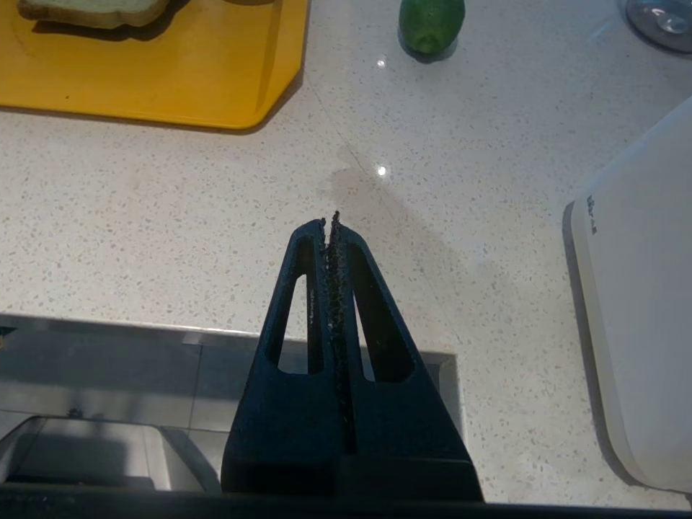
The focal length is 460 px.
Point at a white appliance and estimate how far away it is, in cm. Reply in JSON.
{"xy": [654, 218], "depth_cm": 29.4}
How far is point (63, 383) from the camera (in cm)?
111.5
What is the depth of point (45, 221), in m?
0.380
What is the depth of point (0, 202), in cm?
38.5
